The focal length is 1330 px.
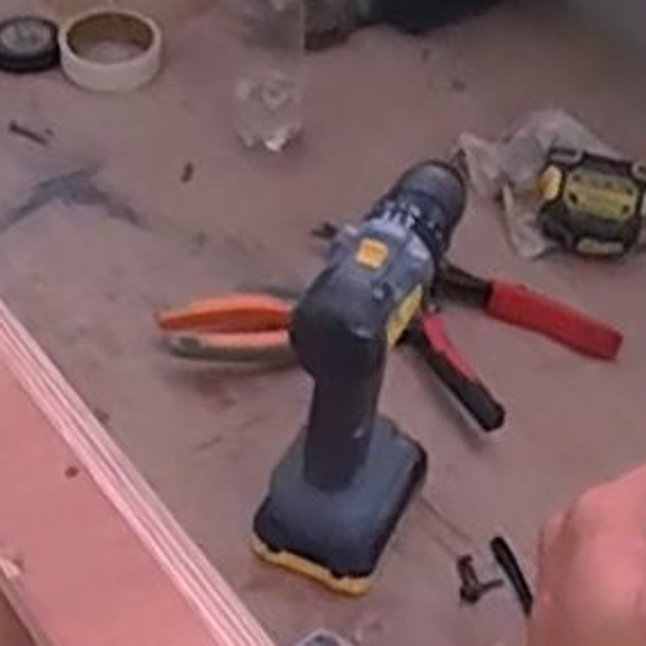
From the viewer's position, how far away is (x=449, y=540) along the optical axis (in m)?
0.822

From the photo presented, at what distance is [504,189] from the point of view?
1.058 meters

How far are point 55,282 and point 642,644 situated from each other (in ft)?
2.136

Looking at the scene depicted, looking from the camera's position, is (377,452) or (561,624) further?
(377,452)

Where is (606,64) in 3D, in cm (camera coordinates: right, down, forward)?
(24.7, -22.4, 117.1)

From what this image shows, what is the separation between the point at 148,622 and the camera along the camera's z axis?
0.560 metres

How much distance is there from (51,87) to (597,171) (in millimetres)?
463

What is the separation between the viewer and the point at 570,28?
1174 mm

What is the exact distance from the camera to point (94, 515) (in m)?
0.611

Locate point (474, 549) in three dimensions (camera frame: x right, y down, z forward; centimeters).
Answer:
(9.5, 14.2, 82.6)

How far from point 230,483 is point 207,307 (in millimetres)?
138

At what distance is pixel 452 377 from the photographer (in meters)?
0.860

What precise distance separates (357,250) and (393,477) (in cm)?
16.0

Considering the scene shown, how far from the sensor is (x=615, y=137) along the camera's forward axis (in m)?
1.165

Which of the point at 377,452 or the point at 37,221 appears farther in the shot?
the point at 37,221

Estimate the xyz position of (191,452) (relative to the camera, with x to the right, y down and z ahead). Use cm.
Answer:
(-8.6, 8.5, 86.8)

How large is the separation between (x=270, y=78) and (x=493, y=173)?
0.667 ft

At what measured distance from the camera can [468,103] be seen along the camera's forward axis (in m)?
1.180

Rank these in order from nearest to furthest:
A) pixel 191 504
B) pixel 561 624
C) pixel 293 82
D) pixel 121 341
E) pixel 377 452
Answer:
pixel 561 624 < pixel 377 452 < pixel 191 504 < pixel 121 341 < pixel 293 82

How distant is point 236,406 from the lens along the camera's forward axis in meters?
0.885

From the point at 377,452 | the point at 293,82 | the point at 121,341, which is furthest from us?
the point at 293,82

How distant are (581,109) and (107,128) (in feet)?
1.340
